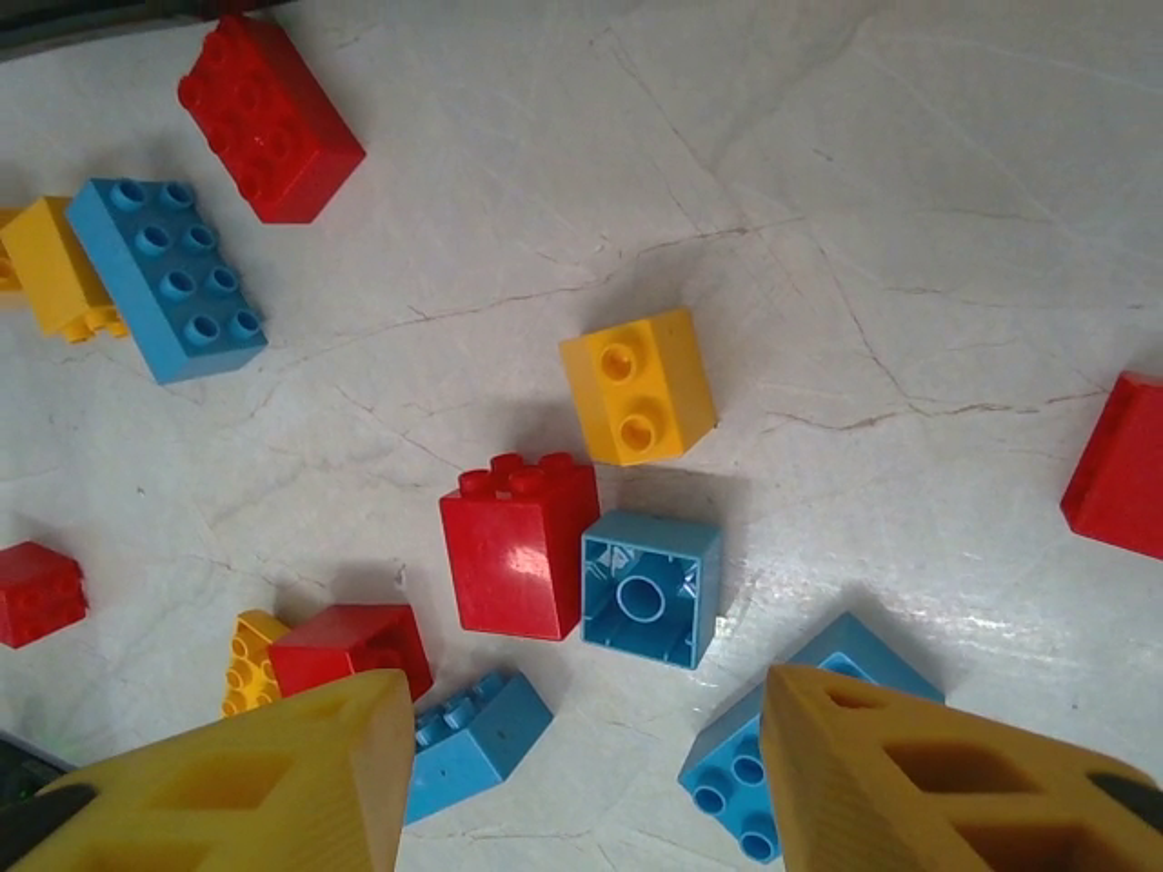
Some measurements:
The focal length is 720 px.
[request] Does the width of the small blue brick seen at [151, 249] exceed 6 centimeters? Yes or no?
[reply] no
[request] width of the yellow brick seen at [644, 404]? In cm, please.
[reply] Probably around 3.2 centimeters.
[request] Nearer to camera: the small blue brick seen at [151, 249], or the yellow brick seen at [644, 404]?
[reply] Should be the yellow brick.
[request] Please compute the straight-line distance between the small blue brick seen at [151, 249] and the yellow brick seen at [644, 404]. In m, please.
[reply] Roughly 0.167 meters in a straight line.
